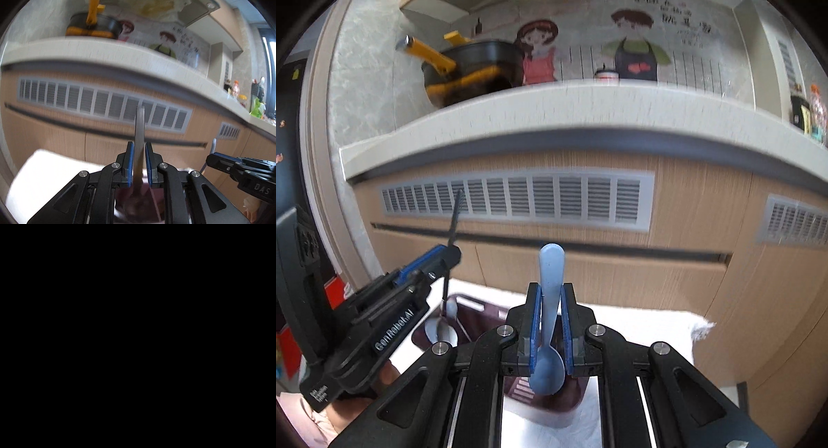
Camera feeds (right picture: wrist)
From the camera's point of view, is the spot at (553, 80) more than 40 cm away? Yes.
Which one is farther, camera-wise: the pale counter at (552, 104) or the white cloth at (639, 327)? white cloth
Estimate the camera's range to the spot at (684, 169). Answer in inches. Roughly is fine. 9
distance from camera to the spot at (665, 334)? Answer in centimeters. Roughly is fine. 27
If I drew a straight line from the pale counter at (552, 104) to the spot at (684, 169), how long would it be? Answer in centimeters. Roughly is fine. 18
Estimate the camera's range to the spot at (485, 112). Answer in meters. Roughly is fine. 0.23
